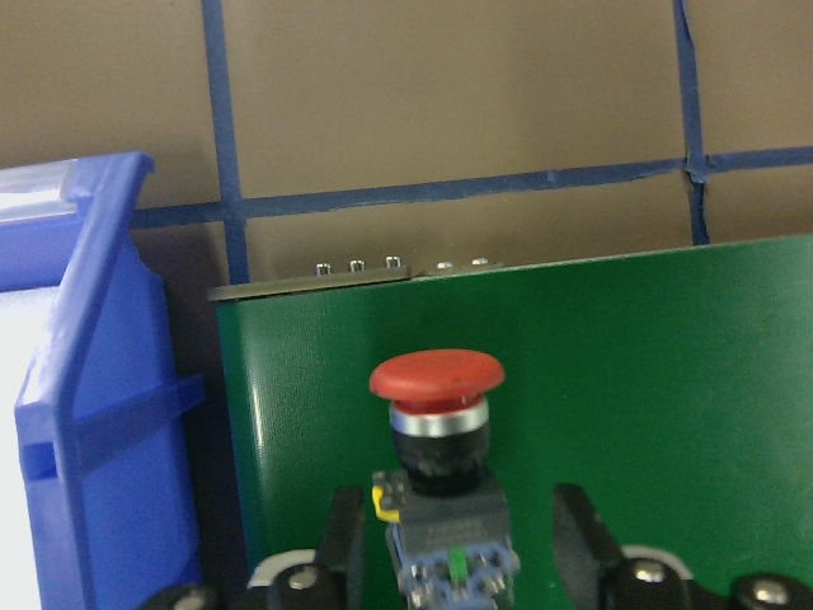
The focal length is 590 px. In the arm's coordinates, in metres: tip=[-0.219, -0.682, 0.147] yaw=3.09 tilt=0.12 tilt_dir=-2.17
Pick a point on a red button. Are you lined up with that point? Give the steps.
Red button: at (433, 375)
Where the gripper would land: (448, 499)
Gap right in the picture: about -0.003 m
Gap up in the picture: about 0.036 m
Picture right, in the arm's axes = (cos(yaw), sin(yaw)) = (cos(3.09), sin(3.09)) = (-0.999, 0.052)
Picture up, in the arm's axes = (-sin(yaw), cos(yaw)) = (-0.052, -0.999)
Move = gap right * picture right + gap up * picture up = -0.003 * (-0.999, 0.052) + 0.036 * (-0.052, -0.999) = (0.001, -0.036) m
Goal = tip + move = (-0.219, -0.682) + (0.001, -0.036) = (-0.218, -0.718) m
Length of the move = sqrt(0.001^2 + (-0.036)^2) = 0.036 m
Lined up (within 0.02 m)? 0.036 >= 0.02, so no
